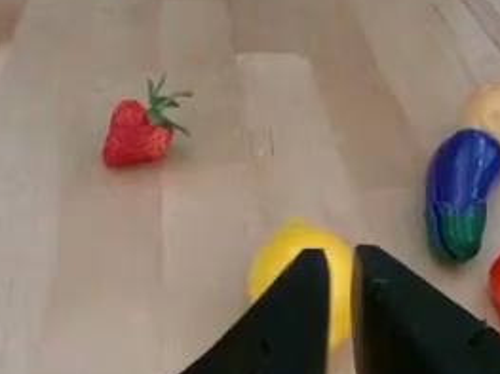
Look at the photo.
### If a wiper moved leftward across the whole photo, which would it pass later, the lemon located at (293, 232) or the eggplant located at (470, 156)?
the lemon

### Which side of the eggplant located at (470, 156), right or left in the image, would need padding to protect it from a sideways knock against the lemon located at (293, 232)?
left

